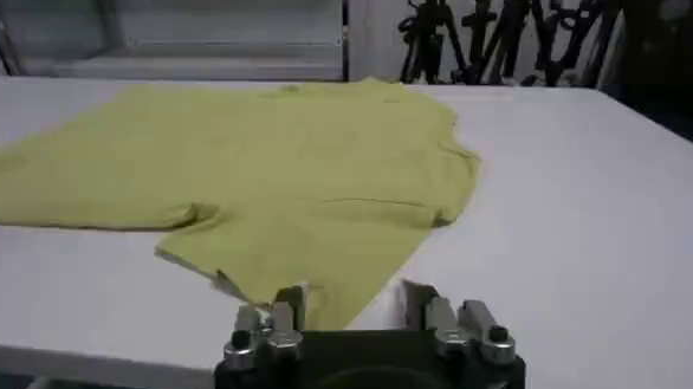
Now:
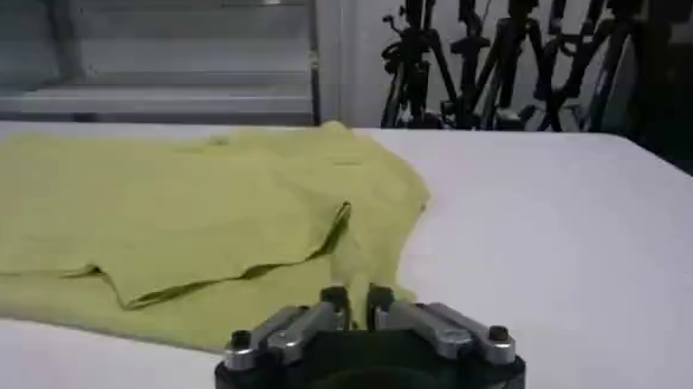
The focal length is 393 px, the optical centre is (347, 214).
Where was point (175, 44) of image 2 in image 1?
[208, 17]
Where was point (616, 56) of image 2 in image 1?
[608, 29]
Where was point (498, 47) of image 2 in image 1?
[504, 21]
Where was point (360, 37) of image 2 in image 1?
[377, 11]
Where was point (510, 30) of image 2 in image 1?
[515, 5]
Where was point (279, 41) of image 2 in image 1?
[304, 15]
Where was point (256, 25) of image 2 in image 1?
[282, 0]
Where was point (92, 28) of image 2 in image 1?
[131, 2]
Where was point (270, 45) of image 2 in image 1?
[295, 18]
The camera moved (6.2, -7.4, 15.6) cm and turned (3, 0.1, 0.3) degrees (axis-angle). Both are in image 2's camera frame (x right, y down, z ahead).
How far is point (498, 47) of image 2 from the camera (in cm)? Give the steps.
In image 1: (504, 21)
Lens distortion: small
Corrected for the turn = (504, 21) rotated by (-3, -0.1, -0.3) degrees = (499, 45)
Shift in y = 45 - 47 = -2 px, too small to triangulate
Estimated depth ≈ 105.8 cm
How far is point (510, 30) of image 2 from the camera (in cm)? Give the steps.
In image 1: (515, 5)
Lens distortion: small
Corrected for the turn = (515, 5) rotated by (-3, -0.1, -0.3) degrees = (509, 30)
Shift in x = 509 - 510 = -1 px, too small to triangulate
Estimated depth ≈ 101.5 cm
